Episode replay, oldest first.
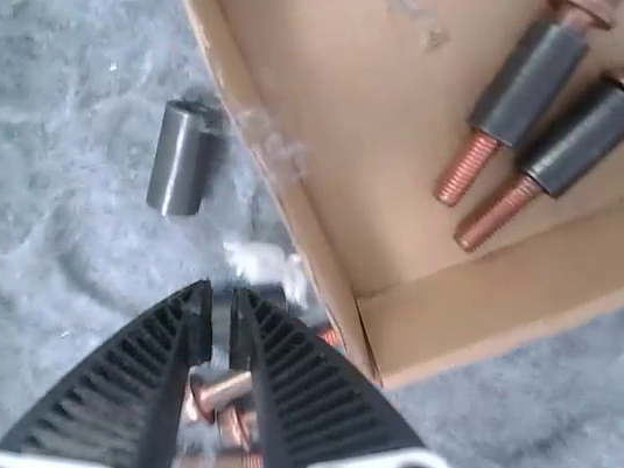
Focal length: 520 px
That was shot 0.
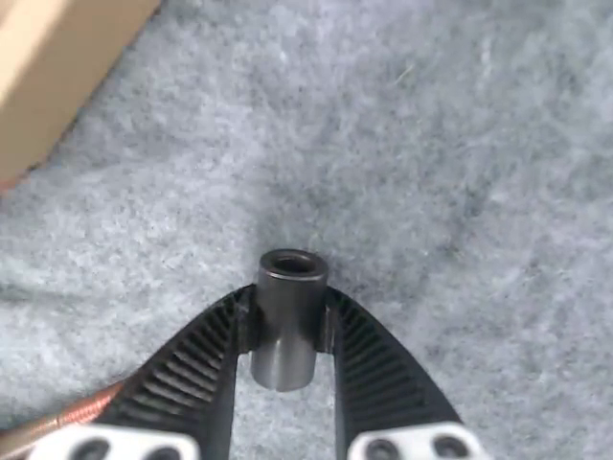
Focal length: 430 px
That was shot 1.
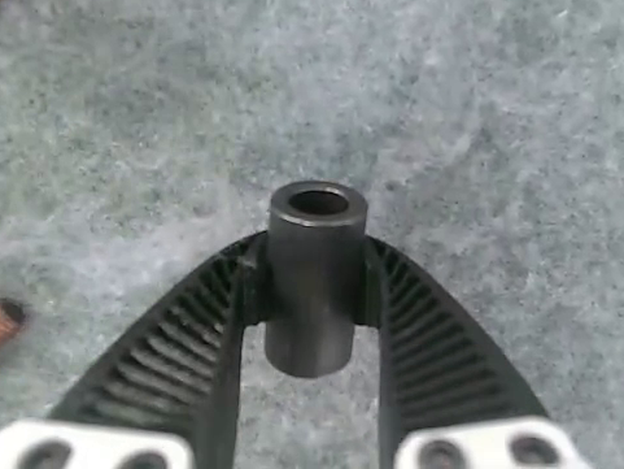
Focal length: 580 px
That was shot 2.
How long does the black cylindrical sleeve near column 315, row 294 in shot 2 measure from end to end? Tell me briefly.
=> I'd guess 4.0 cm.
